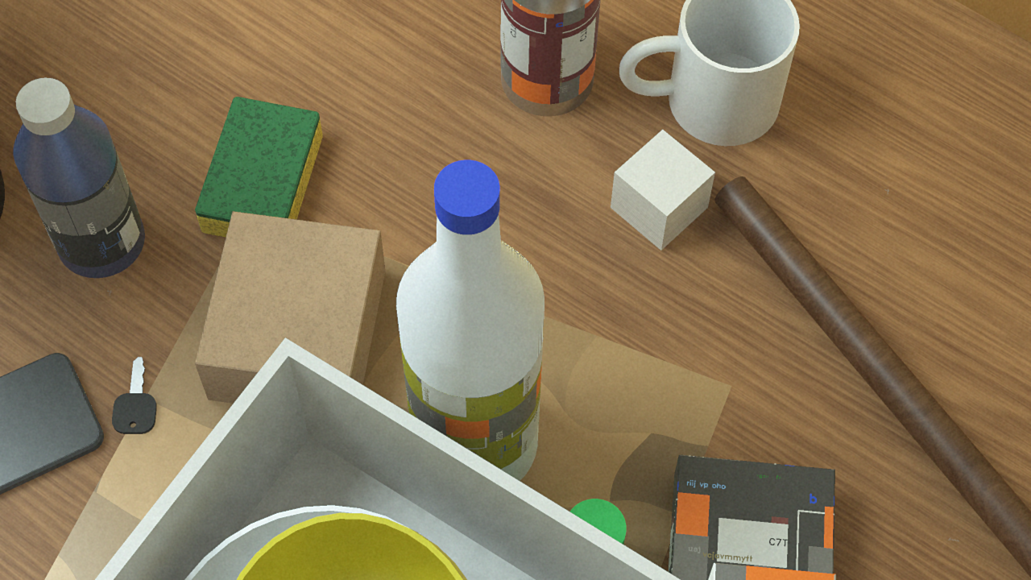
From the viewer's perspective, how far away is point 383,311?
1.12 meters

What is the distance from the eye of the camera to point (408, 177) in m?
1.16

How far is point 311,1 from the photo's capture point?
1.23 metres

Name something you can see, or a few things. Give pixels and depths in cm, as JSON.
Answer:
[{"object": "cube", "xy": [661, 189], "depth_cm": 110.8}, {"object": "bottle", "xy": [76, 181], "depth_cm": 102.7}]

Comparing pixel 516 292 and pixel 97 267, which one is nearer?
pixel 516 292

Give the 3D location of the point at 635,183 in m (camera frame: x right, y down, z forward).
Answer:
(0.075, -0.067, 1.110)

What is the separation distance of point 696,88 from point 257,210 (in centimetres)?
28.8

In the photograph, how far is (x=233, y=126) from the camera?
114.5cm

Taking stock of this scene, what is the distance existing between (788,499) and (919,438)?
9.6 centimetres

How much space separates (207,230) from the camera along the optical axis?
1136 millimetres

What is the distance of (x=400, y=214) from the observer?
1150mm

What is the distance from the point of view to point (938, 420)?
1059mm

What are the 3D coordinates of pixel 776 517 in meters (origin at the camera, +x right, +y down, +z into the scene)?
(0.150, 0.131, 1.024)

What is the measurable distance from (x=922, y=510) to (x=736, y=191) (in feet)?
0.75

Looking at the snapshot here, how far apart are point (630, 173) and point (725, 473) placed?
20.2cm

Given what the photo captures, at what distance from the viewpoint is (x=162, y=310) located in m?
1.12

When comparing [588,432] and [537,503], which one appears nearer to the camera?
[537,503]

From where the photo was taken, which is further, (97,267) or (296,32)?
(296,32)
